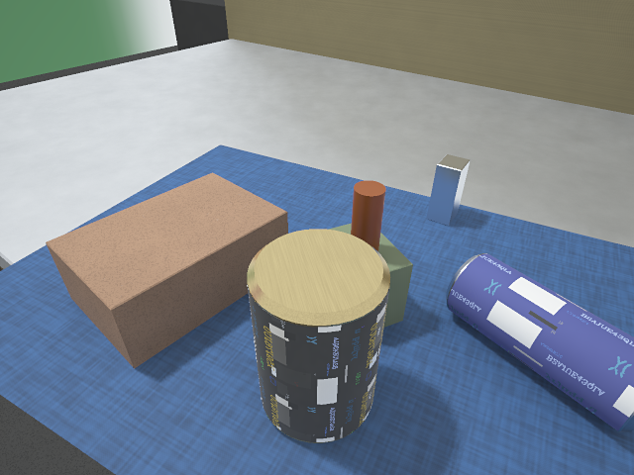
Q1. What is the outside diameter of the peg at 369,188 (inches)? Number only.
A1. 0.8

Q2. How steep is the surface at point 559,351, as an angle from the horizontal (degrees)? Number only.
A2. 61

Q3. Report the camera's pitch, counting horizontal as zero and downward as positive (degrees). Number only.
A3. 36

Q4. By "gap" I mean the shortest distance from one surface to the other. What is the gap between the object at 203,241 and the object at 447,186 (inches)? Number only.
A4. 6.4

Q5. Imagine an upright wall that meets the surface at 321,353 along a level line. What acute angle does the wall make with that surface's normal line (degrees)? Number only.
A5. 90

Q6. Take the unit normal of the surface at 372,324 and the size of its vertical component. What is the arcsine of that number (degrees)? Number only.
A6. 0

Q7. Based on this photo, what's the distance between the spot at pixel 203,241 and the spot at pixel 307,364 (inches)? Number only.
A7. 5.8

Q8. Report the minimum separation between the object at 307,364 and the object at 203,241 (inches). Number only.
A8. 2.7

